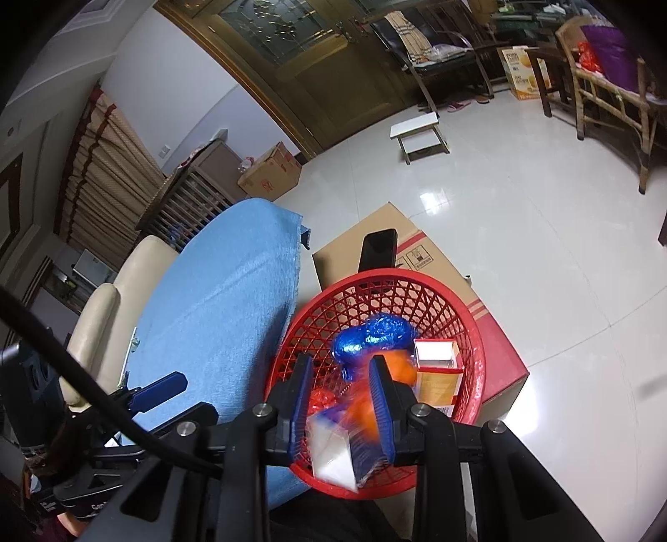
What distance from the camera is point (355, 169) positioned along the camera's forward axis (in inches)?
66.27

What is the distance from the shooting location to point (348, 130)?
84.60 inches

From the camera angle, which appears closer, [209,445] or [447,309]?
[209,445]

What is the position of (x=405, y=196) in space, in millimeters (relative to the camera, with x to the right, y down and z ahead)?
(352, -501, 1221)

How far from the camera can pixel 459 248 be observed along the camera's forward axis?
883 millimetres

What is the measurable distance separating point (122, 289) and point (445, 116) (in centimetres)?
224.1

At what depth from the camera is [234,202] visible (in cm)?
200.9

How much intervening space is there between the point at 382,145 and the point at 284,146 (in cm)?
105.7

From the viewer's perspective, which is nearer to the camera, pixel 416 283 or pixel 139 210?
pixel 416 283

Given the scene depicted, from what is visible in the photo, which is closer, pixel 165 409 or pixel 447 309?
pixel 447 309

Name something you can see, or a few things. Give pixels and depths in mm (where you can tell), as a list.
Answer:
- black phone [379,247]: 488 mm
- red mesh basket [475,333]
- cardboard box [495,367]: 275 mm
- red bag [323,397]: 272 mm
- crumpled blue bag [375,335]: 297 mm
- orange-and-white box [438,370]: 221 mm

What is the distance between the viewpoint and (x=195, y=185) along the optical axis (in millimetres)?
1811

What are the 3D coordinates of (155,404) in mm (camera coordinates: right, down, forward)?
(-153, 93, 161)

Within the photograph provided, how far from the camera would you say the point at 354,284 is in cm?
30.5

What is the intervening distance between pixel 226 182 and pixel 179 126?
99.0 cm

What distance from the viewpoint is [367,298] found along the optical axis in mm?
319

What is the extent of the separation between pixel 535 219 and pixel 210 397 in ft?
3.582

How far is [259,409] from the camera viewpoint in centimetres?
7.6
